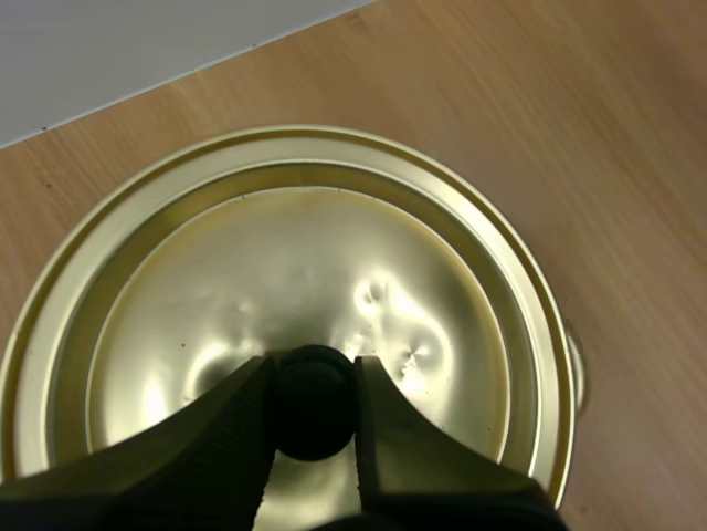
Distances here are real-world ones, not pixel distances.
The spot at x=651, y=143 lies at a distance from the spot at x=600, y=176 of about 5 centimeters.
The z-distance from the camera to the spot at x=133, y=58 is 27 centimeters.
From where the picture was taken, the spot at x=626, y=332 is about 27 centimeters away.
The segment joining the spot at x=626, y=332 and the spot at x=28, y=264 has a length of 36 centimeters.
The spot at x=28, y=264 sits 24 centimeters from the camera.
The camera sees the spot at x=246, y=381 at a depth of 10 centimeters.
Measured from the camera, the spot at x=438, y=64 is 30 centimeters away.
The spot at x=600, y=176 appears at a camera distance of 29 centimeters.
